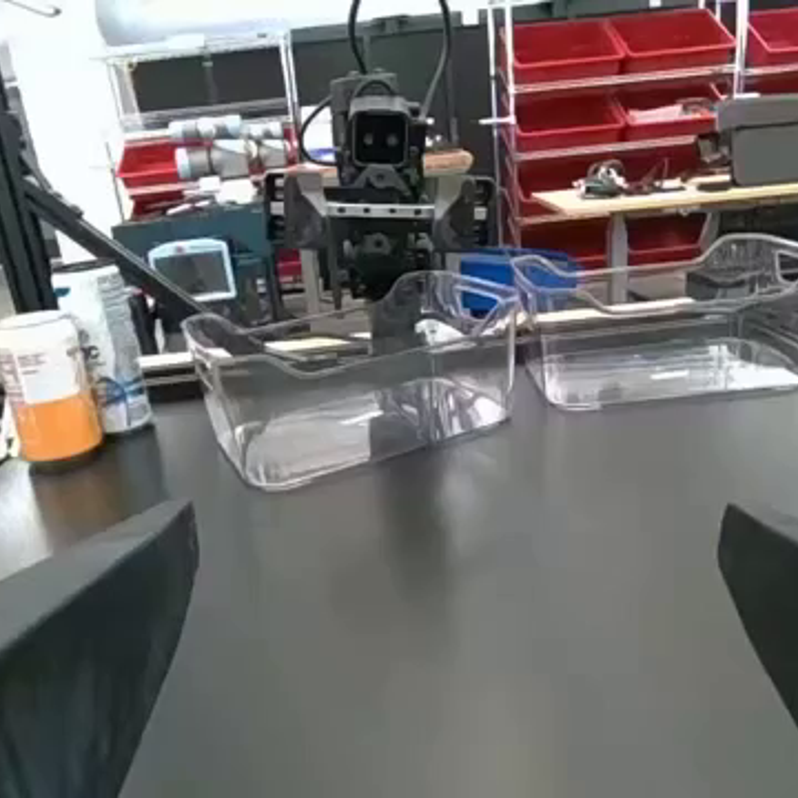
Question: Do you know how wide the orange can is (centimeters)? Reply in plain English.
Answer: Looks like 6.4 centimeters.

